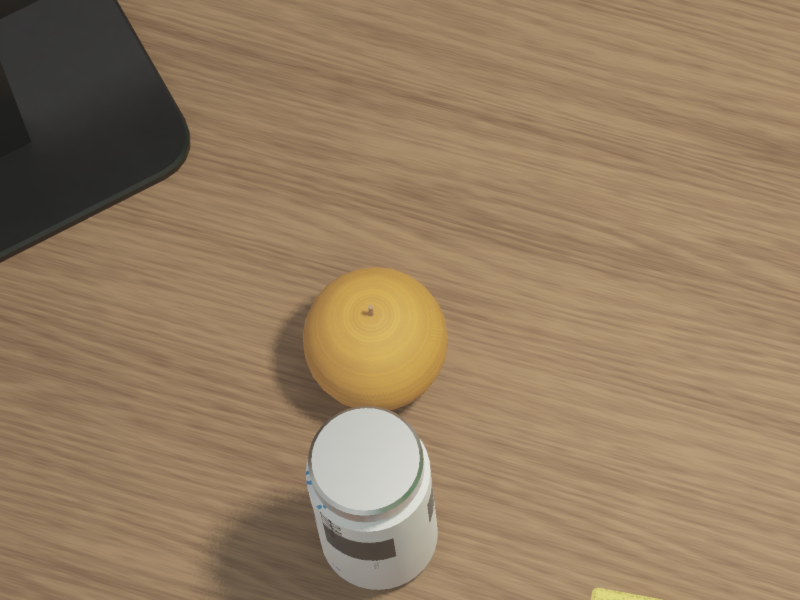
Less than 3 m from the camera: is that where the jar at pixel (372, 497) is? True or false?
True.
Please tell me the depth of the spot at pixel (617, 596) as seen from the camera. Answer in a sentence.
That's 1.51 m.
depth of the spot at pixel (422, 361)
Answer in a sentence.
Its depth is about 1.54 m.
